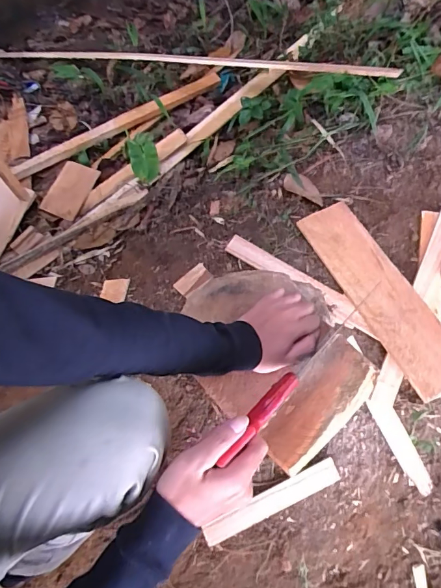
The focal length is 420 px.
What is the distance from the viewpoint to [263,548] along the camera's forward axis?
70.7 cm

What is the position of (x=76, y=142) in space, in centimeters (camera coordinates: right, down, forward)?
(-39.3, -41.3, 115.0)

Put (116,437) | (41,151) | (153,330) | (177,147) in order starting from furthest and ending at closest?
(41,151)
(177,147)
(153,330)
(116,437)

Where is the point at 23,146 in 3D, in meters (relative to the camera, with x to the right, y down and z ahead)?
(-0.548, -0.411, 1.174)

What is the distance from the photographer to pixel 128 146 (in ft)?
3.46

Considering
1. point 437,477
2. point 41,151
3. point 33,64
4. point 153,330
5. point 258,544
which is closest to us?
point 153,330

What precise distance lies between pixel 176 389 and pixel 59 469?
15.16 inches

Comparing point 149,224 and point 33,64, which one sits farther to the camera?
point 33,64

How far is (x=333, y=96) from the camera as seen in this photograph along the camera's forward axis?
35.64 inches

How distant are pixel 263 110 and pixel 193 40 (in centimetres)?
47.4

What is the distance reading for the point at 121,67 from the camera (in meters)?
1.24

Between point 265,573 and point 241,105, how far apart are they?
1.01 metres

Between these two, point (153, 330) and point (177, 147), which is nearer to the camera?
point (153, 330)

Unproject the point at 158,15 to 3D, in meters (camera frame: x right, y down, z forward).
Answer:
(-0.213, -0.956, 1.445)

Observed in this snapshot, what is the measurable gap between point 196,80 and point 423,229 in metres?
0.79

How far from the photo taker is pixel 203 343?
18.80 inches

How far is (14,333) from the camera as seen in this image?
297 millimetres

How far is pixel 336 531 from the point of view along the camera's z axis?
72.3 cm

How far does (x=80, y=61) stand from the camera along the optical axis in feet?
4.16

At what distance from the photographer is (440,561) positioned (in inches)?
31.15

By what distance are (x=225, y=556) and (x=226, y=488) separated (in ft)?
1.41

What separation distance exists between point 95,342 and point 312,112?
854 mm

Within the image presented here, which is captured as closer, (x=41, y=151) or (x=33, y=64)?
(x=41, y=151)
